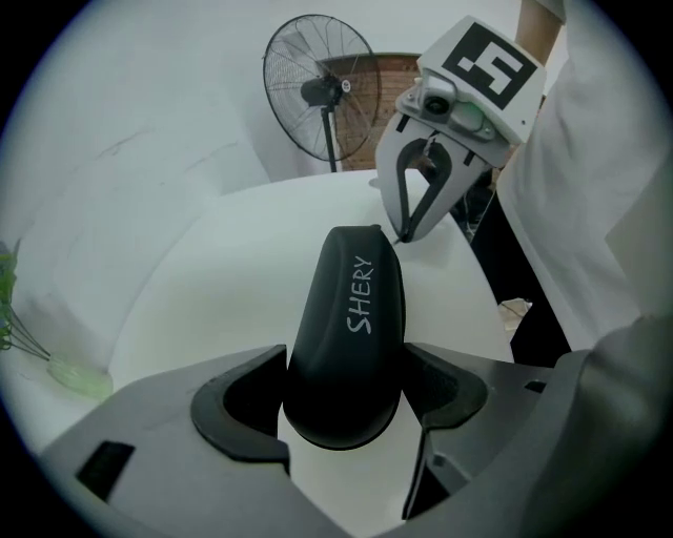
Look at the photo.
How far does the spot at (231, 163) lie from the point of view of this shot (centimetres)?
45.0 cm

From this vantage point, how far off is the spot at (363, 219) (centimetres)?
22.9 cm

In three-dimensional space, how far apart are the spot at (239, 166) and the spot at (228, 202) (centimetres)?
24.1 cm

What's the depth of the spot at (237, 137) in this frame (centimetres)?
44.0 cm

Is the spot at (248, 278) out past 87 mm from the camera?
Yes

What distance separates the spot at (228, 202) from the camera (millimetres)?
377 mm

